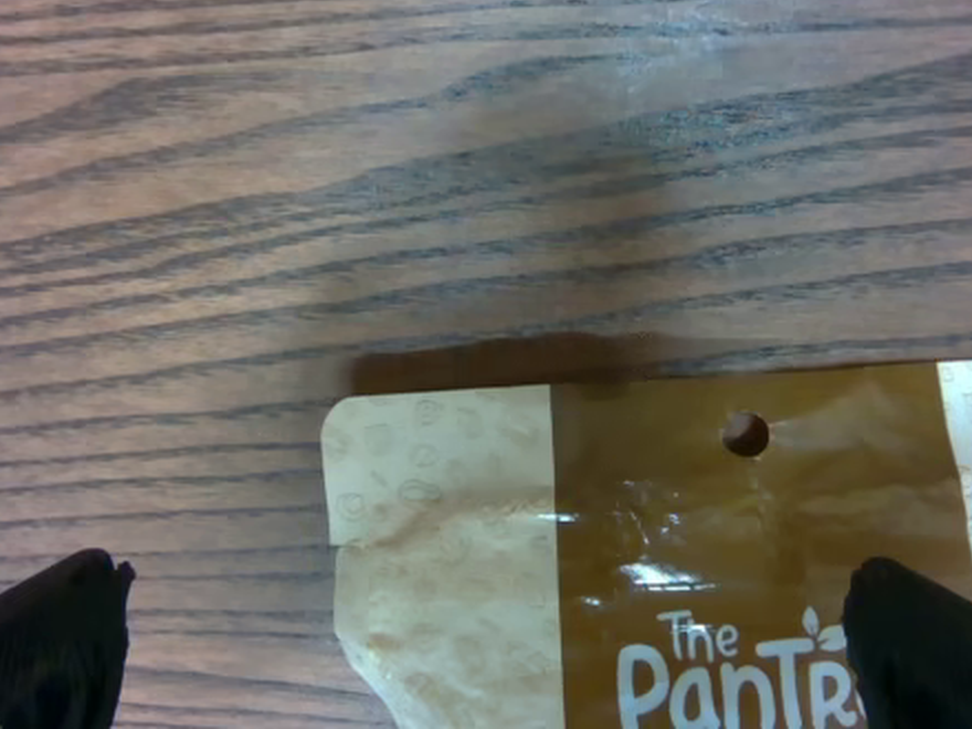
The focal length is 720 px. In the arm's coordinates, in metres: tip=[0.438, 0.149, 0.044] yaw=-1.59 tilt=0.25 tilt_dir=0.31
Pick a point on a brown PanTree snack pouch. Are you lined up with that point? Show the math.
Brown PanTree snack pouch: pixel (595, 564)
Spot straight below the gripper: (518, 495)
Gap right in the picture ≈ 0.013 m
Gap up in the picture ≈ -0.010 m
Picture right, in the arm's axes = (cos(yaw), sin(yaw)) = (cos(-1.59), sin(-1.59)) = (-0.019, -1.000)
Picture up, in the arm's axes = (-sin(yaw), cos(yaw)) = (1.000, -0.019)
Move = gap right × picture right + gap up × picture up = 0.013 × (-0.019, -1.000) + (-0.010) × (1.000, -0.019) = (-0.010, -0.013) m
New position = tip + move = (0.438, 0.149) + (-0.010, -0.013) = (0.428, 0.136) m
Length of the move = √((-0.010)² + (-0.013)²) = 0.016 m
Lined up (within 0.02 m)? 0.016 < 0.02, so yes
